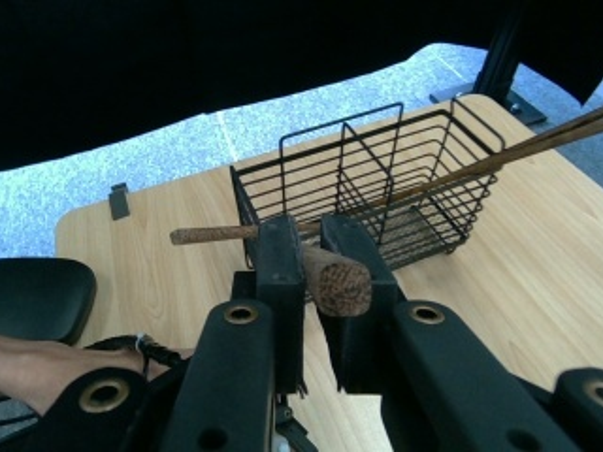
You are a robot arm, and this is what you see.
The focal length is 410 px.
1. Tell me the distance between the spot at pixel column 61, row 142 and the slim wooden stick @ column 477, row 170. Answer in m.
About 1.220 metres apart.
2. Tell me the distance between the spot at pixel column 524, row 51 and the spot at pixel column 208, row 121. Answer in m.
About 1.139 metres apart.
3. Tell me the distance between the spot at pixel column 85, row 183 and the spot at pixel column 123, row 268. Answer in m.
About 1.161 metres apart.
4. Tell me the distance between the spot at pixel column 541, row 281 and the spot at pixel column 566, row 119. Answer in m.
About 1.422 metres apart.
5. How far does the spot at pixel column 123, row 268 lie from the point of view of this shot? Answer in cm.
Roughly 42.4 centimetres.
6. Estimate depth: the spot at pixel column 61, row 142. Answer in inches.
Its depth is about 46.0 inches.
